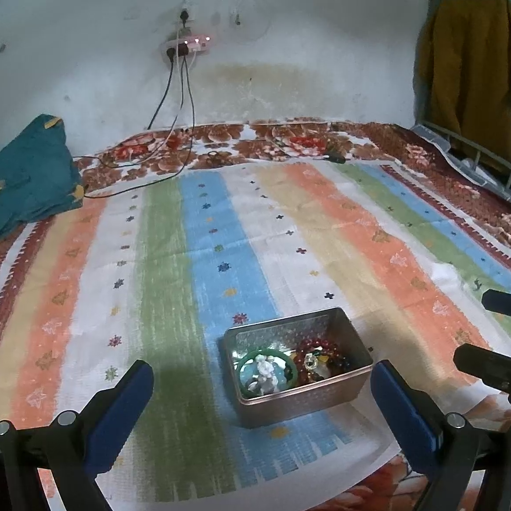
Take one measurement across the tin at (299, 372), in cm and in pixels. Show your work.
Physical size ≈ 11.1 cm
Edges: (284, 317), (310, 413)
Size in the image = √((310 − 284)² + (413 − 317)²) = 99 px
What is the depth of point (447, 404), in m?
0.26
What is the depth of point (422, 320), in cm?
37.3
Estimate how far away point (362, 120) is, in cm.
106.2
